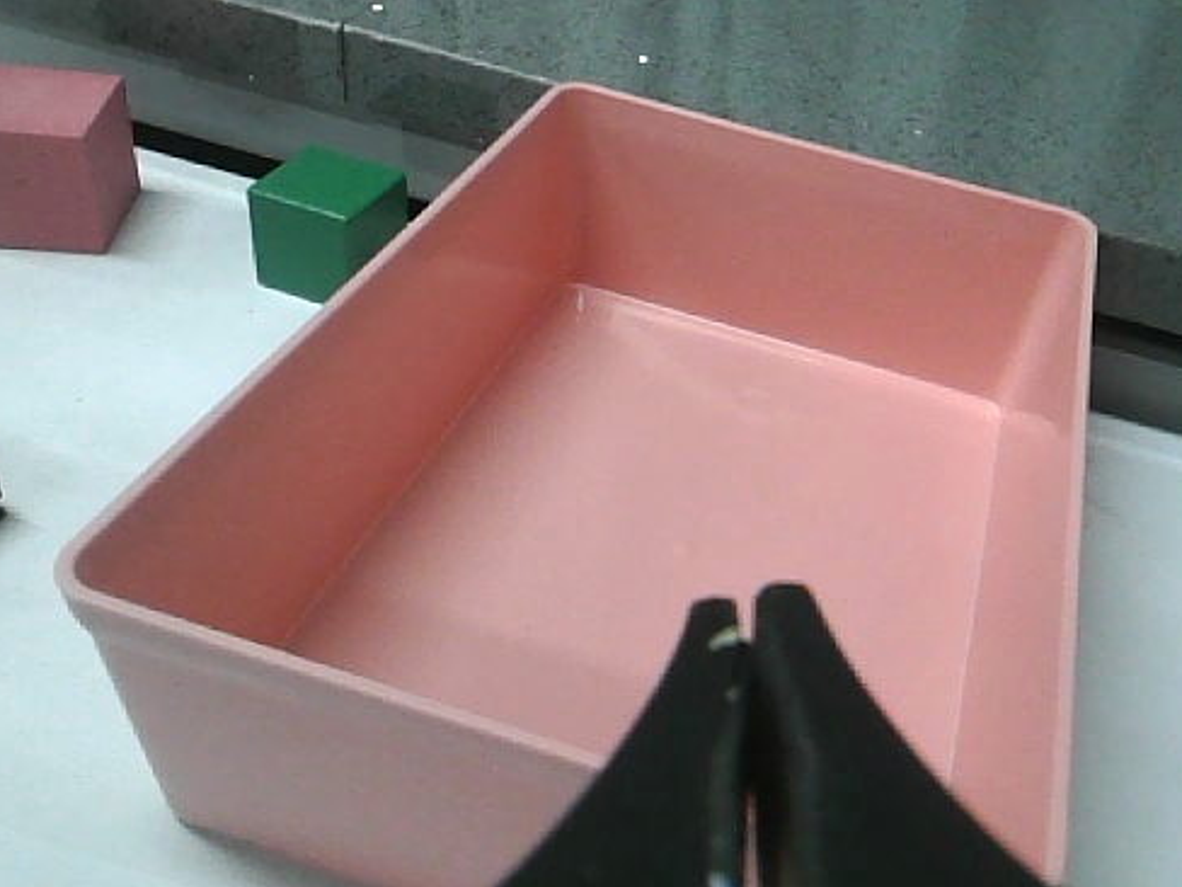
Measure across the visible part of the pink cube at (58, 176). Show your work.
Physical size ~ 8.0 cm
Edge pixels: (58, 71), (58, 248)
Size in the image = 248 - 71 = 177 px
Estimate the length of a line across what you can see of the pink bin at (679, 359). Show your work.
Physical size ~ 25.2 cm
Edge pixels: (141, 479), (1077, 525)
Size in the image = sqrt((1077 - 141)**2 + (525 - 479)**2) = 937 px
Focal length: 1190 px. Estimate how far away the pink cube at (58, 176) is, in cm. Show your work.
Distance from the camera = focal length * physical size / size in the image = 1190 * 8.0 / 177 = 53.8 cm
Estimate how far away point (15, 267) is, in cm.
52.3
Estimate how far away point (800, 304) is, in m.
0.544
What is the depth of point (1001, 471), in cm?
49.0
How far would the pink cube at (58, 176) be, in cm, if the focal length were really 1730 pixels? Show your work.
Distance from the camera = focal length * physical size / size in the image = 1730 * 8.0 / 177 = 78.2 cm
